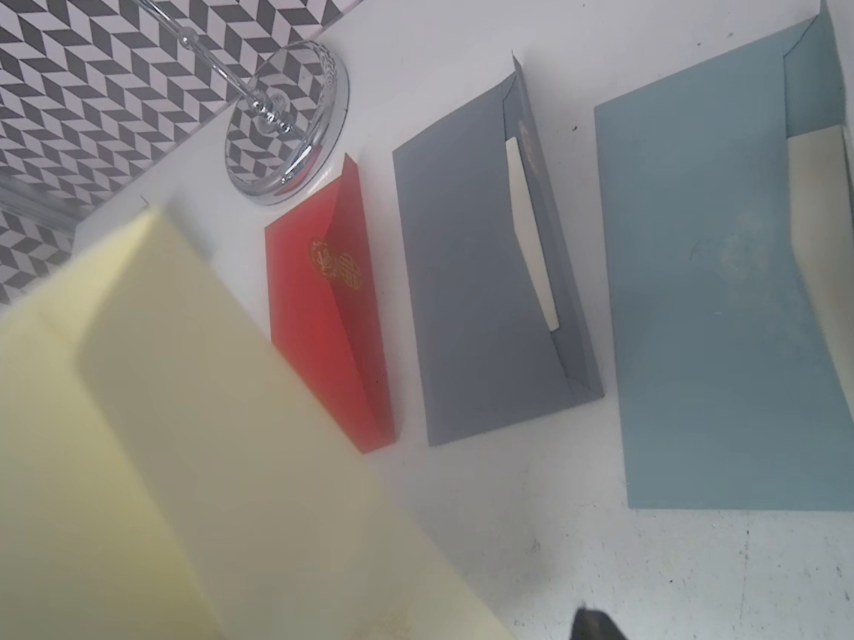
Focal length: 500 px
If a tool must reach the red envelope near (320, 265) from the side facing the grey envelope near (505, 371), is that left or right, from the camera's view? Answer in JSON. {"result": "right"}
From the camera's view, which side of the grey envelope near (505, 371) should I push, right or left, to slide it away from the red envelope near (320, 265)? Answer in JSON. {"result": "left"}
